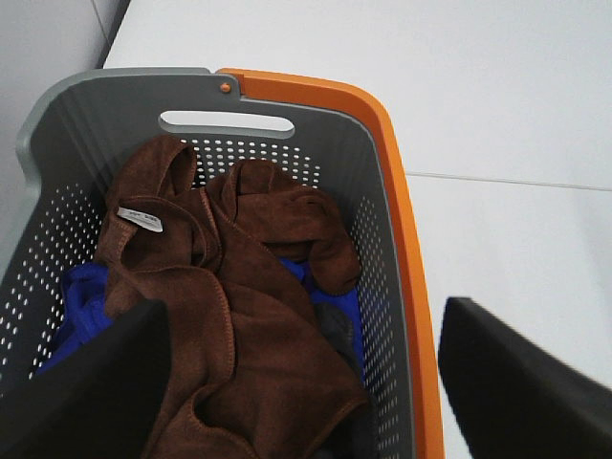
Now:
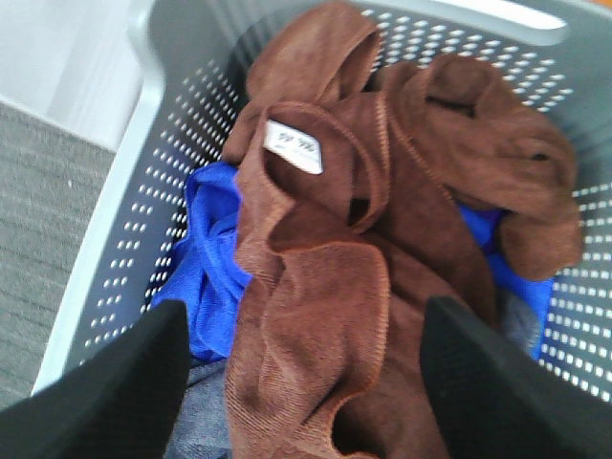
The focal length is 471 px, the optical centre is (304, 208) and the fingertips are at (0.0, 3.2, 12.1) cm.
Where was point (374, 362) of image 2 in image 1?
[226, 361]
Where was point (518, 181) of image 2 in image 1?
[297, 217]
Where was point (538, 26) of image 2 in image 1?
[283, 129]
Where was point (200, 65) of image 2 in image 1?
[68, 183]
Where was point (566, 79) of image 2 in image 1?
[312, 159]
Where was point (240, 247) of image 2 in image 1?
[108, 299]
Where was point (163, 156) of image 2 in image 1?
[42, 244]
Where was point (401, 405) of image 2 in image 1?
[255, 397]
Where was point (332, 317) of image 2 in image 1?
[185, 330]
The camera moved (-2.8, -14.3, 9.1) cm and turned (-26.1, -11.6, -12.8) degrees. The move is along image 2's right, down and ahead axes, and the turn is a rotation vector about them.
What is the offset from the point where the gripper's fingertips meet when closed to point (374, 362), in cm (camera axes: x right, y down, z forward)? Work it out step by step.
Same point in image 1: (226, 361)
Lens distortion: small
With the camera's turn undone = (226, 361) rotated by (26.1, 11.6, 12.8) degrees = (317, 132)
Shift in y = 132 - 362 = -230 px
Pixels from centre = 132 - 208 = -76 px
Depth = (focal length * move down - pixels from centre * move ahead) / shift = (471 * (-14.3) - (-76) * 9.1) / (-230) = (-6735.3 - (-691.6)) / (-230) = -6043.7 / (-230) = 26.3 cm
Right of the camera = (x - centre x) * depth / focal length = (374 - 304) * 26.3 / 471 = 3.9 cm
Down from the camera = (y - centre y) * depth / focal length = (362 - 208) * 26.3 / 471 = 8.6 cm
From the fingertips = (right, down, depth) - fingertips = (3.9, 8.6, 26.3) - (0.0, 3.2, 12.1) = (3.9, 5.4, 14.2) cm
Between the fingers? no
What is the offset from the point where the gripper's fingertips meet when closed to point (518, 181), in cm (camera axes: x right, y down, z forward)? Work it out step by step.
Same point in image 1: (297, 217)
Lens distortion: small
With the camera's turn undone = (297, 217) rotated by (26.1, 11.6, 12.8) degrees = (423, -3)
Shift in y = -3 - 181 = -184 px
Pixels from centre = -3 - 208 = -211 px
Depth = (focal length * move down - pixels from centre * move ahead) / shift = (471 * (-14.3) - (-211) * 9.1) / (-184) = (-6735.3 - (-1920.1)) / (-184) = -4815.2 / (-184) = 26.2 cm
Right of the camera = (x - centre x) * depth / focal length = (518 - 304) * 26.2 / 471 = 11.9 cm
Down from the camera = (y - centre y) * depth / focal length = (181 - 208) * 26.2 / 471 = -1.5 cm
From the fingertips = (right, down, depth) - fingertips = (11.9, -1.5, 26.2) - (0.0, 3.2, 12.1) = (11.9, -4.7, 14.1) cm
Between the fingers? no
